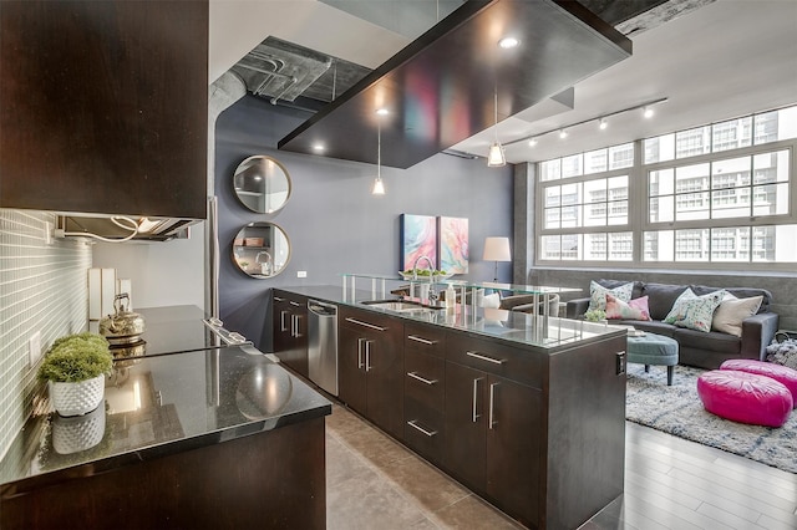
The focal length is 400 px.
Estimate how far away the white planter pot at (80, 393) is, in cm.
107.1
